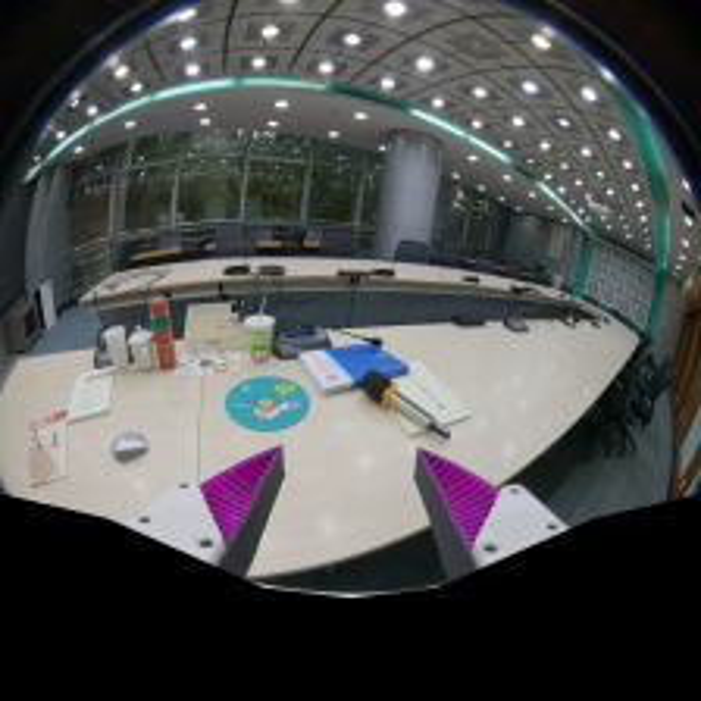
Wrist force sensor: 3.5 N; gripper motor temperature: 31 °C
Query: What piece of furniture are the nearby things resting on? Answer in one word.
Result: Table
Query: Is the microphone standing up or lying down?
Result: The microphone is lying down.
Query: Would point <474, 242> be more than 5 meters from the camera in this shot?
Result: Yep
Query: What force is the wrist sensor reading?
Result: The wrist force sensor reads 3.5 N.
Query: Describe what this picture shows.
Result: A two-fingered gripper points at a pale table in a large meeting room, with a microphone, papers, a computer mouse, cups and a round blue-green mat on it.
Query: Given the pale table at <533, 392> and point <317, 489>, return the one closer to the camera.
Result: point <317, 489>
